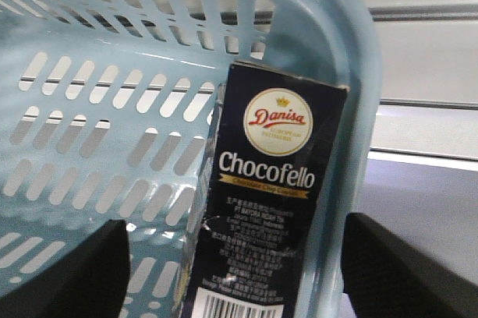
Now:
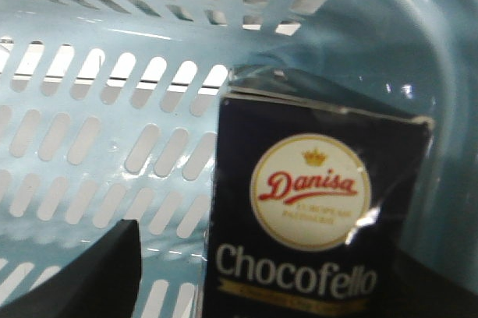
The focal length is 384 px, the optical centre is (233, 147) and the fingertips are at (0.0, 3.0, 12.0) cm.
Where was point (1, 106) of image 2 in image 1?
[31, 106]
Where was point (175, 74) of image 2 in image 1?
[173, 87]
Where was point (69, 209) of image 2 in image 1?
[77, 195]
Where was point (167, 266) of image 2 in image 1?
[155, 248]
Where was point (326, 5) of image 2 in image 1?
[273, 25]
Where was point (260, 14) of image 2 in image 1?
[235, 34]
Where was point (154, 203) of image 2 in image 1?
[148, 193]
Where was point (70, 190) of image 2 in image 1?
[79, 179]
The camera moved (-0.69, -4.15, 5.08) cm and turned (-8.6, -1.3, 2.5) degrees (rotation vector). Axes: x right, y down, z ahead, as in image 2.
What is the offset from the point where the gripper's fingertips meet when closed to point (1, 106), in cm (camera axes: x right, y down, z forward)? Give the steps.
In image 1: (31, 106)
Lens distortion: small
Without the rotation = (31, 106) rotated by (8.6, 1.3, -2.5) degrees = (34, 56)
Disparity in y = 56 − 106 = -50 px
Pixels from centre = 56 − 147 = -91 px
Depth = (focal length × move down − pixels from centre × move ahead) / disparity = (384 × (-4.15) − (-91) × 5.08) / (-50) = (-1593.6 − (-462.28)) / (-50) = -1131.32 / (-50) = 22.6 cm
Right of the camera = (x − centre x) × depth / focal length = (1 − 233) × 22.6 / 384 = -13.7 cm
Down from the camera = (y − centre y) × depth / focal length = (106 − 147) × 22.6 / 384 = -2.4 cm
From the fingertips = (right, down, depth) − fingertips = (-13.7, -2.4, 22.6) − (0.0, 3.0, 12.0) = (-13.7, -5.4, 10.6) cm
Between the fingers? no
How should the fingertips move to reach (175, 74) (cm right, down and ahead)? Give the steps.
In image 1: (173, 87)
Lens distortion: small
Without the rotation = (173, 87) rotated by (8.6, 1.3, -2.5) degrees = (176, 29)
Disparity in y = 29 − 74 = -45 px
Pixels from centre = 29 − 147 = -118 px
Depth = (focal length × move down − pixels from centre × move ahead) / disparity = (384 × (-4.15) − (-118) × 5.08) / (-45) = (-1593.6 − (-599.44)) / (-45) = -994.16 / (-45) = 22.1 cm
Right of the camera = (x − centre x) × depth / focal length = (175 − 233) × 22.1 / 384 = -3.3 cm
Down from the camera = (y − centre y) × depth / focal length = (74 − 147) × 22.1 / 384 = -4.2 cm
From the fingertips = (right, down, depth) − fingertips = (-3.3, -4.2, 22.1) − (0.0, 3.0, 12.0) = (-3.3, -7.2, 10.1) cm
Between the fingers? no
